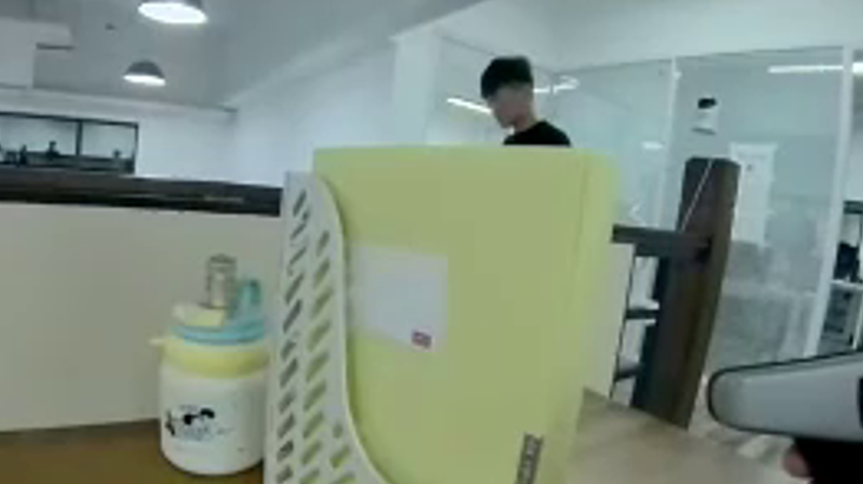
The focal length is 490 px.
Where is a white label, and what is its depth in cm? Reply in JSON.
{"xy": [400, 288], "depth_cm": 29.0}
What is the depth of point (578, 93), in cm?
407.2
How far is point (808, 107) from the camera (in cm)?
266.3
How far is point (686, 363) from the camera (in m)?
1.488
